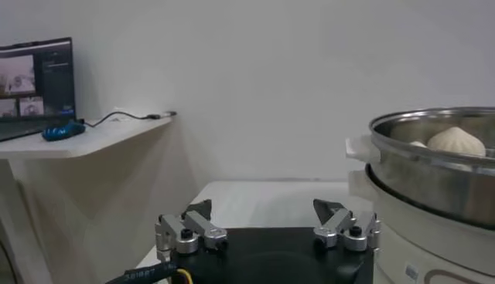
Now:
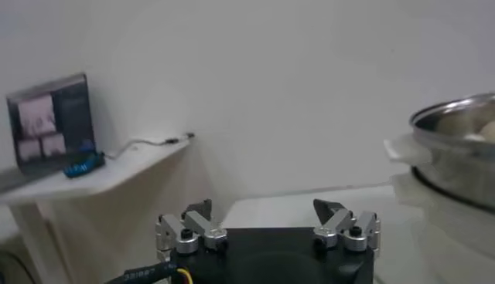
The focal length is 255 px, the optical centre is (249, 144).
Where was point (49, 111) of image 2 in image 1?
[29, 71]
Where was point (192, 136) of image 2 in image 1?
[175, 114]
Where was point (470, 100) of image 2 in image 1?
[423, 112]
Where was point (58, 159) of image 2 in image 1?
[35, 121]
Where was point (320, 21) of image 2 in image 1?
[309, 19]
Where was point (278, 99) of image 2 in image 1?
[261, 88]
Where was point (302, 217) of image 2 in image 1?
[270, 201]
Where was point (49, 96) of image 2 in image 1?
[30, 57]
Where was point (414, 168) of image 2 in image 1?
[368, 165]
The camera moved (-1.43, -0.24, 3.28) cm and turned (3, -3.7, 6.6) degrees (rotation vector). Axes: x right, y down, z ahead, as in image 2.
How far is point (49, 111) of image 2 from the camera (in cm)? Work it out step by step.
In image 1: (29, 71)
Lens distortion: small
Without the rotation = (29, 71) rotated by (-3, 3.7, -6.6) degrees = (53, 112)
Disparity in x = 53 - 49 = 4 px, too small to triangulate
Estimated depth ≈ 84.8 cm
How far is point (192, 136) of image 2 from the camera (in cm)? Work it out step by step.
In image 1: (175, 114)
Lens distortion: small
Without the rotation = (175, 114) rotated by (-3, 3.7, -6.6) degrees = (191, 135)
Disparity in x = 191 - 192 = -1 px, too small to triangulate
Estimated depth ≈ 76.1 cm
